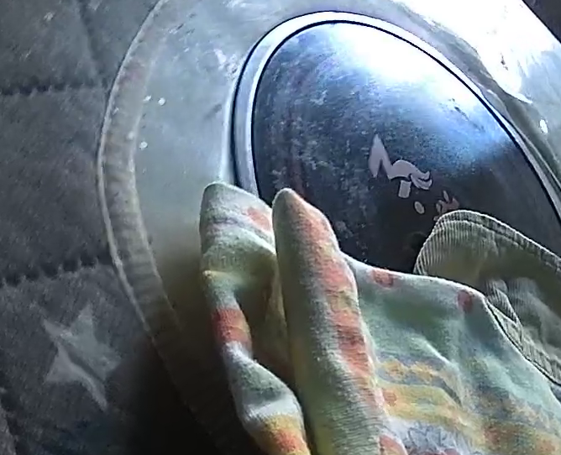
Are the camera and the spot at pixel x=281, y=363 separated by more than 30 cm? Return a boolean.
false
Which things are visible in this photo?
The photo shows patterned fabric, a dark rounded surface with a shiny rim, a pale translucent border and dark quilted material.
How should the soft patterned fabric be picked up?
Gently, by pinching a raised fold.
Where along the depth axis is the spot at pixel x=486, y=141, counting from the camera, in centimetres? Answer in a sentence.
That's 34 cm.
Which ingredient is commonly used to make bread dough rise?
Yeast.
Is the point at pixel x=384, y=140 nearer to the camera than the spot at pixel x=153, y=439, or the other way round? Tell me briefly.
The spot at pixel x=153, y=439, by the look of it.
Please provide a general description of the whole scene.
A dark, glossy, rounded surface with a shiny rim is surrounded by a pale, translucent border. Multicoloured patterned fabric lies in front of it, and dark quilted material is visible on the left. Bright light reflects from the upper right.
